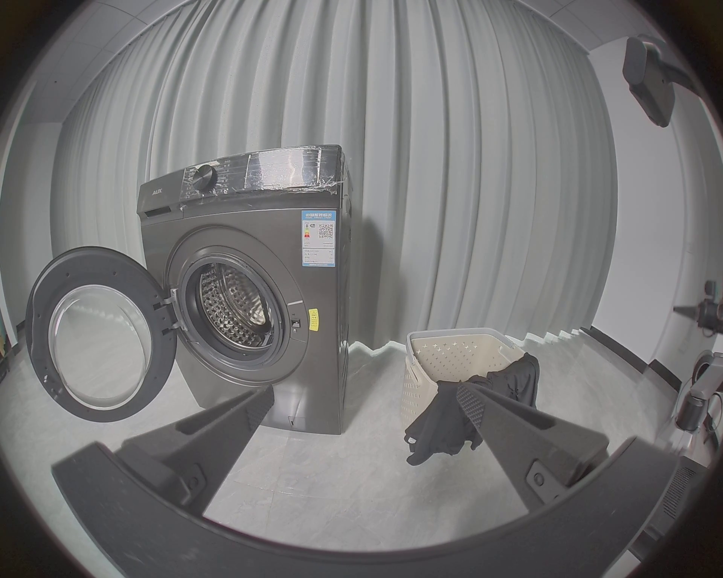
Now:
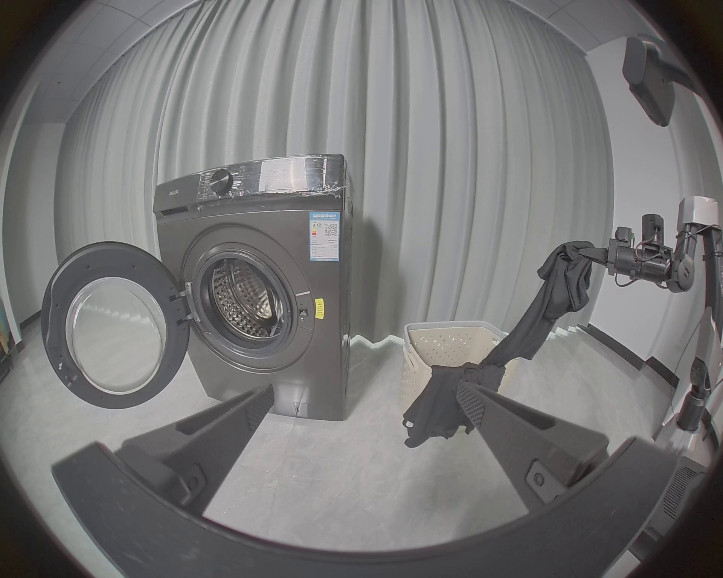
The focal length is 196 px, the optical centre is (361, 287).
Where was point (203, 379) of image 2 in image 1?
[194, 388]
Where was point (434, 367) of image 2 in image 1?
[440, 383]
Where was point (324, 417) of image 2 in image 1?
[321, 431]
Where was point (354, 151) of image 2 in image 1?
[353, 147]
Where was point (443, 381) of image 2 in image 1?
[450, 396]
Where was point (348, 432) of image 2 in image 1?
[346, 446]
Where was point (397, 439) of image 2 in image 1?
[399, 453]
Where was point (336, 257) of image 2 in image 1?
[331, 262]
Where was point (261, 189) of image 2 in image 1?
[247, 185]
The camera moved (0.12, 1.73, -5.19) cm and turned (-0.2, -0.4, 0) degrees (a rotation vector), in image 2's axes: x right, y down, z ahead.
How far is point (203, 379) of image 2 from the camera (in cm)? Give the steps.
In image 1: (194, 388)
Lens distortion: too large to triangulate
Estimated depth ≈ 60.2 cm
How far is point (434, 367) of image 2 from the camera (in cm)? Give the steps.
In image 1: (440, 383)
Lens distortion: too large to triangulate
Estimated depth ≈ 46.2 cm
